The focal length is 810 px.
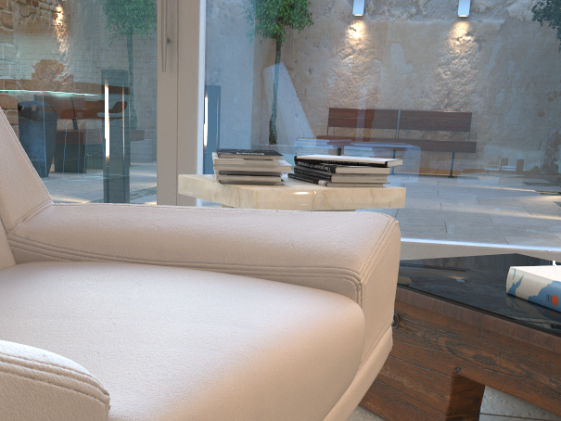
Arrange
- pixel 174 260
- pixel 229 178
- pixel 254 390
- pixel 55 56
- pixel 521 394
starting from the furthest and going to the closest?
pixel 55 56
pixel 229 178
pixel 521 394
pixel 174 260
pixel 254 390

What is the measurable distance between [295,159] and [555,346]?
121 centimetres

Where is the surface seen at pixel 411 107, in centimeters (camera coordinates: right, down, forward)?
(50, -38, 332)

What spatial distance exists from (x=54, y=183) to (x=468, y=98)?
175 centimetres

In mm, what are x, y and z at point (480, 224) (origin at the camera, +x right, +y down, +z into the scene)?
(788, 64, 3315)

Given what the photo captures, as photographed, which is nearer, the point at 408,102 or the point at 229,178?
the point at 229,178

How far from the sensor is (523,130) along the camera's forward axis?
3259 mm

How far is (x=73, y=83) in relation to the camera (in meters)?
3.54

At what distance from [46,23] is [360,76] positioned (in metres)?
1.30

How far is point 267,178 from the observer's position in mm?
2279

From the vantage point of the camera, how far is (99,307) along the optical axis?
1056 mm

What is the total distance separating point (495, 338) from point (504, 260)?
0.63 metres

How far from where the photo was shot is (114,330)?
960 millimetres

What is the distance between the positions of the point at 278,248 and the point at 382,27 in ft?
7.00

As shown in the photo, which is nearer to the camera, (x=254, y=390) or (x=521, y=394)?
(x=254, y=390)

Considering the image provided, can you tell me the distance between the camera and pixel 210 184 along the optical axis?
2383 mm

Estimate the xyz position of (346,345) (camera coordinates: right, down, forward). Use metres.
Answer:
(0.10, 0.19, 1.16)

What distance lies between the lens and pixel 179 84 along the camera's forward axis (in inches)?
134

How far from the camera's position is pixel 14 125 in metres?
3.60

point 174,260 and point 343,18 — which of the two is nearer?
point 174,260

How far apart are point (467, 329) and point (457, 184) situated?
172cm

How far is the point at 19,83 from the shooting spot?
3579 mm

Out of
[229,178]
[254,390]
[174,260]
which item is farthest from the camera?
[229,178]
